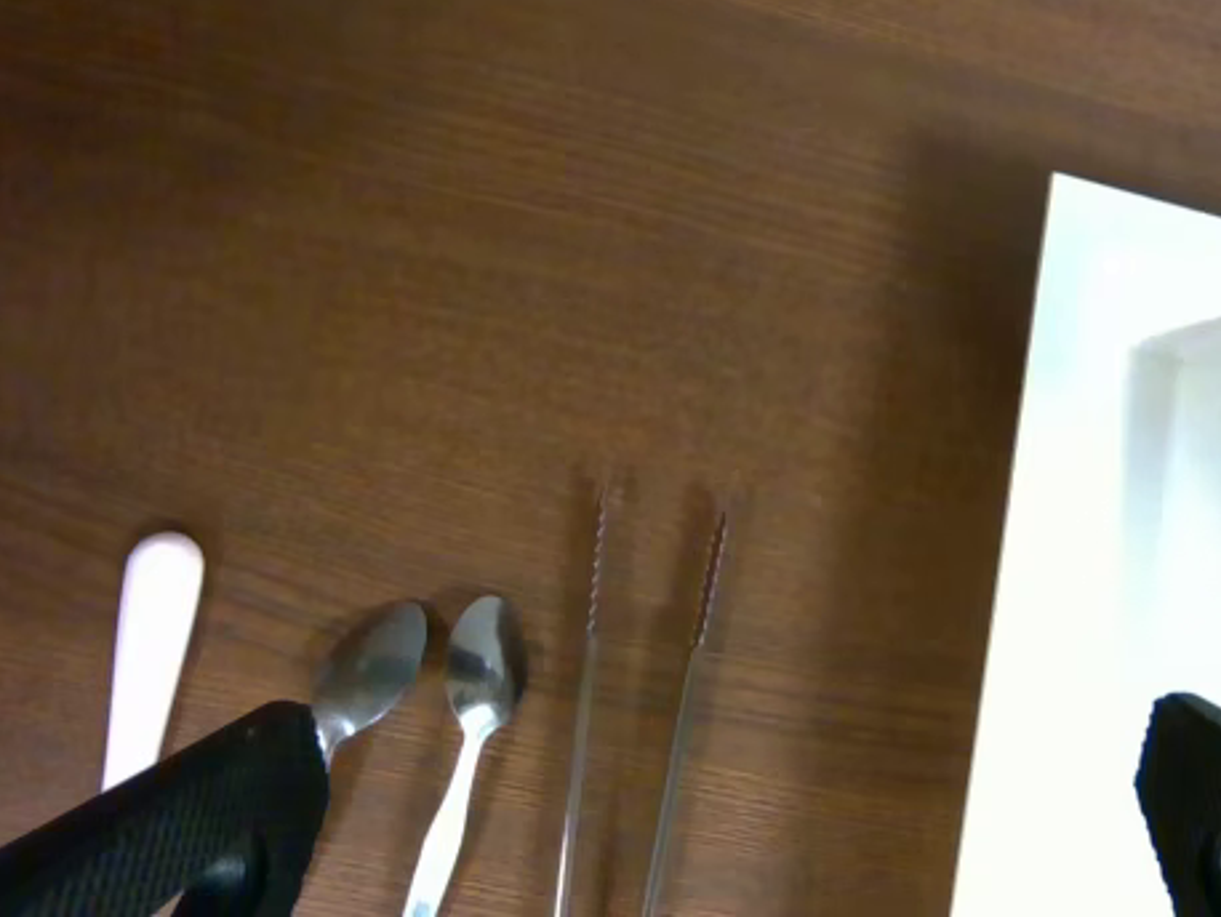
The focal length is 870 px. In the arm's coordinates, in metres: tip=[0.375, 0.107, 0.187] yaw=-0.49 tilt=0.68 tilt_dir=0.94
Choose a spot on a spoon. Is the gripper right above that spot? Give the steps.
Spoon: at (483, 659)
Going straight down, the gripper lands at: (670, 669)
Offset right in the image: about -0.060 m
Offset up in the image: about 0.003 m
Image right, in the arm's axes = (cos(yaw), sin(yaw)) = (cos(-0.49), sin(-0.49)) = (0.882, -0.471)
Image up, in the arm's axes = (-sin(yaw), cos(yaw)) = (0.471, 0.882)
Move = offset right * image right + offset up * image up = -0.060 * (0.882, -0.471) + 0.003 * (0.471, 0.882) = (-0.052, 0.031) m
Goal = tip + move = (0.375, 0.107) + (-0.052, 0.031) = (0.323, 0.138) m
Length of the move = sqrt((-0.052)^2 + 0.031^2) = 0.061 m
Lined up (within 0.02 m)? 0.061 >= 0.02, so no
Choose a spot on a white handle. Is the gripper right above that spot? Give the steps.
White handle: at (163, 566)
Going straight down, the gripper lands at: (670, 669)
Offset right in the image: about -0.161 m
Offset up in the image: about 0.031 m
Image right, in the arm's axes = (cos(yaw), sin(yaw)) = (cos(-0.49), sin(-0.49)) = (0.882, -0.471)
Image up, in the arm's axes = (-sin(yaw), cos(yaw)) = (0.471, 0.882)
Move = offset right * image right + offset up * image up = -0.161 * (0.882, -0.471) + 0.031 * (0.471, 0.882) = (-0.127, 0.103) m
Goal = tip + move = (0.375, 0.107) + (-0.127, 0.103) = (0.248, 0.210) m
Length of the move = sqrt((-0.127)^2 + 0.103^2) = 0.164 m
Lined up (within 0.02 m)? 0.164 >= 0.02, so no
